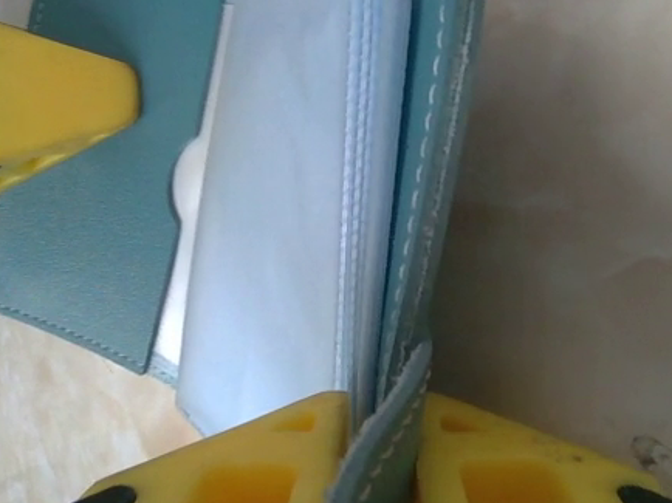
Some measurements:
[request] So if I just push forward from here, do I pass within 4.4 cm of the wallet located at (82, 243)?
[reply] no
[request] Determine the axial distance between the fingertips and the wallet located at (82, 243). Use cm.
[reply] around 6.8 cm
